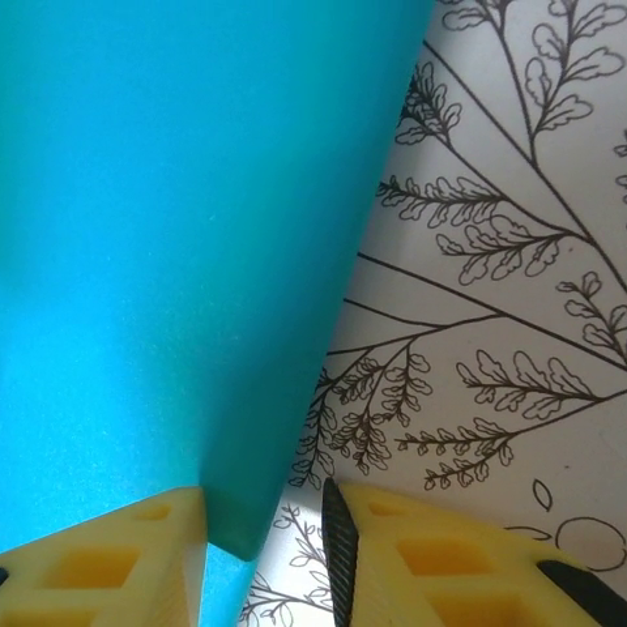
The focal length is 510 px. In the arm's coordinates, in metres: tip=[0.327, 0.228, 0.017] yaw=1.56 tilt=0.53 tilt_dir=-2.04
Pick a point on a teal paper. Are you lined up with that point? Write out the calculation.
Teal paper: at (174, 157)
Going straight down, the gripper lands at: (270, 507)
Offset right in the picture ≈ -0.015 m
Offset up in the picture ≈ 0.062 m
Picture right, in the arm's axes = (cos(yaw), sin(yaw)) = (cos(1.56), sin(1.56)) = (0.011, 1.000)
Picture up, in the arm's axes = (-sin(yaw), cos(yaw)) = (-1.000, 0.011)
Move = offset right * picture right + offset up * picture up = -0.015 * (0.011, 1.000) + 0.062 * (-1.000, 0.011) = (-0.062, -0.014) m
Target = tip + move = (0.327, 0.228) + (-0.062, -0.014) = (0.265, 0.214) m
Length of the move = sqrt((-0.062)^2 + (-0.014)^2) = 0.064 m
Lined up (within 0.02 m)? 0.064 >= 0.02, so no
